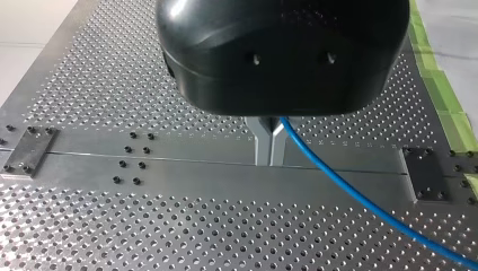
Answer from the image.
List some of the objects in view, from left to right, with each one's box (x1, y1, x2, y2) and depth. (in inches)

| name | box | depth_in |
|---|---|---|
| gray metal plate | [0, 155, 478, 270] | 19.2 |
| green tape | [409, 0, 478, 152] | 23.7 |

